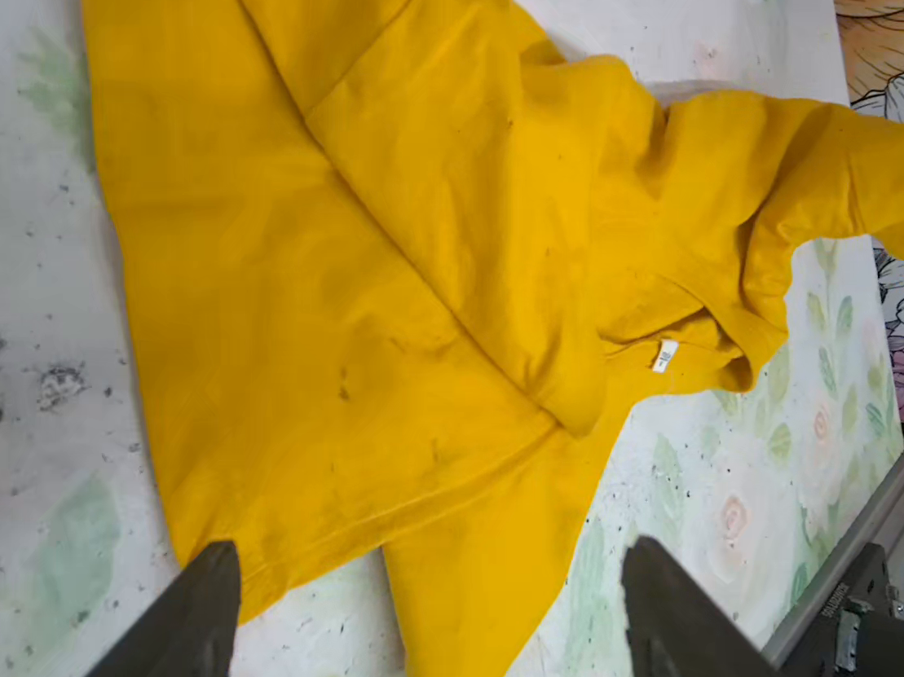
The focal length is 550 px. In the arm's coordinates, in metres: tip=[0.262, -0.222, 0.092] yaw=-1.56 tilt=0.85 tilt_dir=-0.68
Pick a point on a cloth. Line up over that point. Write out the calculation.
Cloth: at (424, 221)
Where the gripper would land: (272, 493)
Offset right in the picture ≈ 0.035 m
Offset up in the picture ≈ 0.073 m
Picture right, in the arm's axes = (cos(yaw), sin(yaw)) = (cos(-1.56), sin(-1.56)) = (0.011, -1.000)
Picture up, in the arm's axes = (-sin(yaw), cos(yaw)) = (1.000, 0.011)
Move = offset right × picture right + offset up × picture up = 0.035 × (0.011, -1.000) + 0.073 × (1.000, 0.011) = (0.073, -0.034) m
Target = tip + move = (0.262, -0.222) + (0.073, -0.034) = (0.335, -0.256) m
Length of the move = √(0.073² + (-0.034)²) = 0.081 m
Already lined up (within 0.02 m)? 0.081 ≥ 0.02, so no
